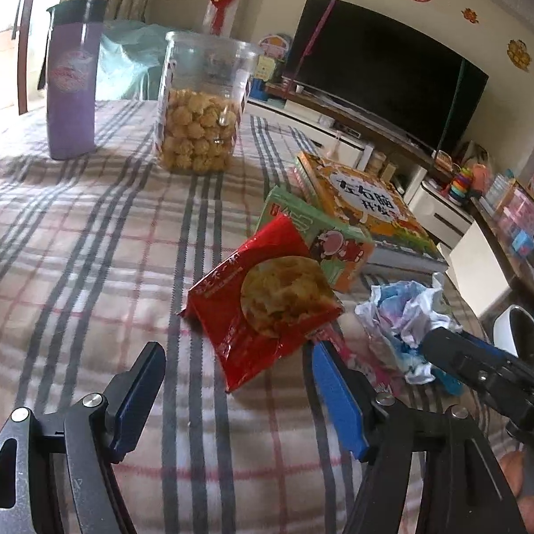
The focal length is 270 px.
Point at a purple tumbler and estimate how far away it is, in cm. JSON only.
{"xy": [72, 82], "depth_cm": 19.0}
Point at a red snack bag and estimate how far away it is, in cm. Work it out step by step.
Location: (263, 311)
Endpoints: (206, 334), (318, 263)
Size in the image = sqrt((318 - 206)**2 + (334 - 263)**2) = 133 px
True size ~ 6.1 cm
Distance from the camera = focal length * true size / size in the image = 270 * 6.1 / 133 = 12.4 cm
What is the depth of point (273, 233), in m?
0.12
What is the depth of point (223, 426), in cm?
11.7
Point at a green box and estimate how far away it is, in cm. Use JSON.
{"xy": [318, 233], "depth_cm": 18.2}
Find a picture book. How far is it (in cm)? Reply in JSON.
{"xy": [364, 202], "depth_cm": 26.9}
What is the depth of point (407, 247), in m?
0.23
